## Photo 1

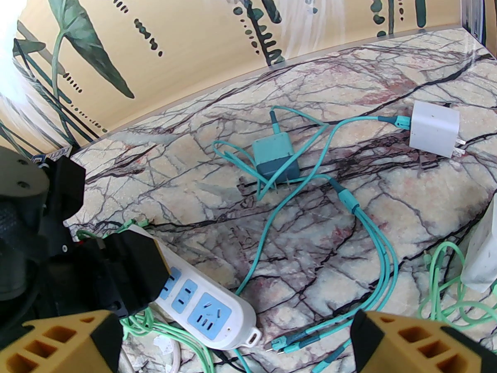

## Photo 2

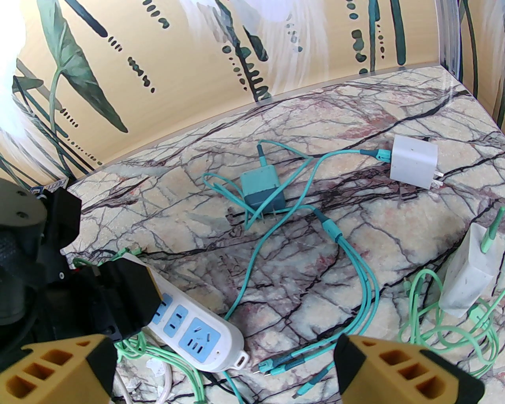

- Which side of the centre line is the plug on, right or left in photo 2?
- right
